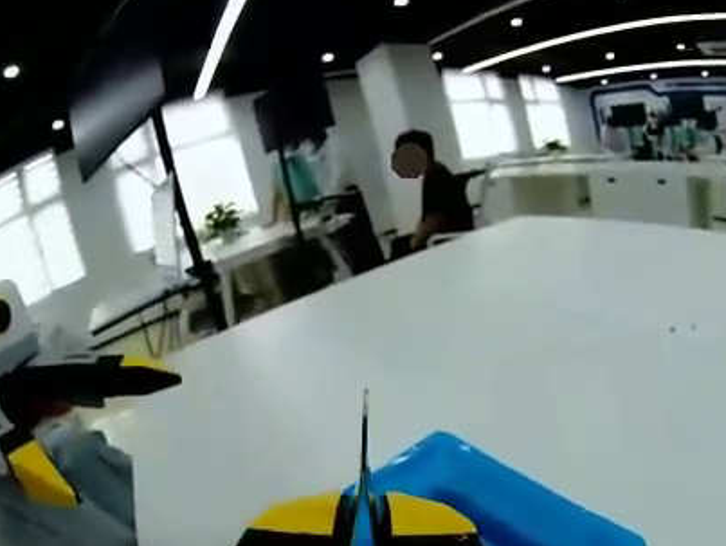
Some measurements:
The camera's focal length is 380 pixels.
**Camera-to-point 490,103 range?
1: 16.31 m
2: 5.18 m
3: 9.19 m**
2

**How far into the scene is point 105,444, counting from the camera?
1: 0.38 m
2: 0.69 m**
2

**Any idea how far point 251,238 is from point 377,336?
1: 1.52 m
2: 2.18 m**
2

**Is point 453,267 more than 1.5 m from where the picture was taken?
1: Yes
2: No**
2

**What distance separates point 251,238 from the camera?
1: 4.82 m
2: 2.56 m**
2

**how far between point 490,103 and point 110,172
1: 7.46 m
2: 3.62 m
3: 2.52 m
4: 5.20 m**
4

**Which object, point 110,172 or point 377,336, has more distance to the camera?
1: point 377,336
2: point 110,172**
2

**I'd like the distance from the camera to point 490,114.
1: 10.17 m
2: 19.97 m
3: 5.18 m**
3

